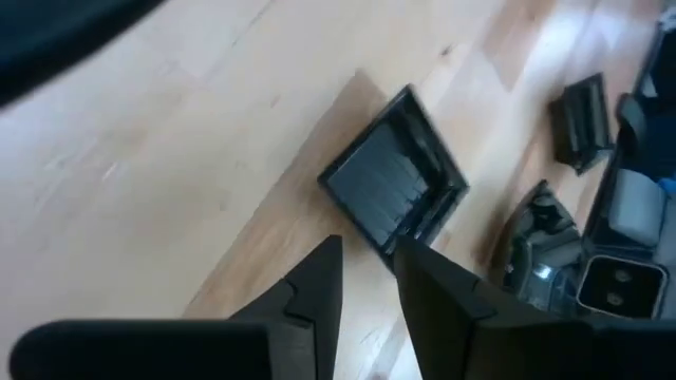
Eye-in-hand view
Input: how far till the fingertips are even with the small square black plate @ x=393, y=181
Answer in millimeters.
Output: Around 47 millimeters.
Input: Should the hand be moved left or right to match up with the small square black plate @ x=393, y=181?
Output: Right.
